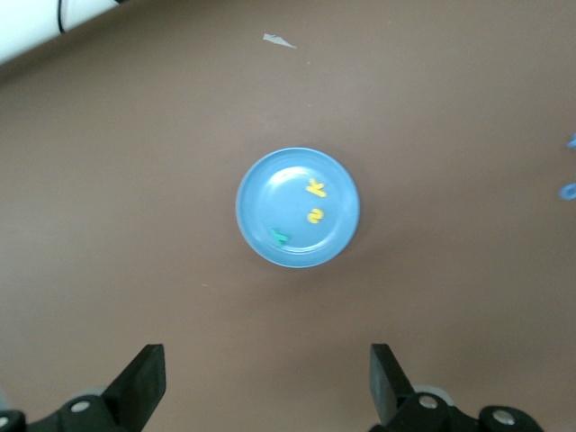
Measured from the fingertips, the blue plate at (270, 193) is 17 in away.
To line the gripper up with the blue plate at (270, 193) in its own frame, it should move 1 in to the left and 3 in up.
